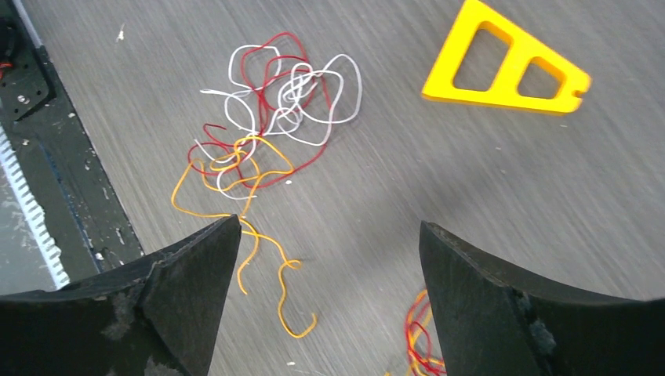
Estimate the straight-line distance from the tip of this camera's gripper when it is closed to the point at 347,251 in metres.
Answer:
0.19

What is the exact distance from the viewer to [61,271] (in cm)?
40.7

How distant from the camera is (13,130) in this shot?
1.401ft

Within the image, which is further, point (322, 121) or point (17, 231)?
point (17, 231)

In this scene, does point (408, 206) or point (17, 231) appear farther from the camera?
point (17, 231)

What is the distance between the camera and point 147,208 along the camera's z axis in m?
0.39

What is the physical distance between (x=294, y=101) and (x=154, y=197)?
0.20 m

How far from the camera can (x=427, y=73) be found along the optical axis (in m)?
0.33

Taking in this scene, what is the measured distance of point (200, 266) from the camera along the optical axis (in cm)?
10.9

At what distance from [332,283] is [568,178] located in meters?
0.24

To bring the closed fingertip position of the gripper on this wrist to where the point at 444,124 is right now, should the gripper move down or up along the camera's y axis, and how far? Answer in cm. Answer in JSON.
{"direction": "up", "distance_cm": 7.9}

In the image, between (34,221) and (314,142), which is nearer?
(314,142)

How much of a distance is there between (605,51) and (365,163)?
23.2 centimetres

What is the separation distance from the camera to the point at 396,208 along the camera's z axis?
329 millimetres

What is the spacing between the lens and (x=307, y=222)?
34.7 cm

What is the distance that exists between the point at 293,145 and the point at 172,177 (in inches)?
5.79

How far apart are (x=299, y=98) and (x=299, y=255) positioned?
163mm

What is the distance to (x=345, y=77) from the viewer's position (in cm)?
34.3

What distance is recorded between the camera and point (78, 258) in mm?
402

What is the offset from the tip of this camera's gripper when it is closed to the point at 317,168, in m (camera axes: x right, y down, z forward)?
(-0.015, -0.038, 0.197)

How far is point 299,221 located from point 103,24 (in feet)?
1.13

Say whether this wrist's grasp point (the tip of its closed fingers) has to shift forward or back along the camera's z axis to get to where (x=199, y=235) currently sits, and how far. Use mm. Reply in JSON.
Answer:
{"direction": "back", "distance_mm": 30}

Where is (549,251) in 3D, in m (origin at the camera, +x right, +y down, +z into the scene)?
(0.191, 0.055, 0.299)

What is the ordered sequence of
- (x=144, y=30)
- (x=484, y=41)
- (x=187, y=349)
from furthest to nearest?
(x=144, y=30)
(x=484, y=41)
(x=187, y=349)

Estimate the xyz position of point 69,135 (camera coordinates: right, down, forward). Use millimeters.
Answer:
(-328, -67, 414)

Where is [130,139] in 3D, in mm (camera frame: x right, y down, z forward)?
(-240, -59, 396)

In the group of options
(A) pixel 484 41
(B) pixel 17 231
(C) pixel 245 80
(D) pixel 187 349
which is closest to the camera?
(D) pixel 187 349
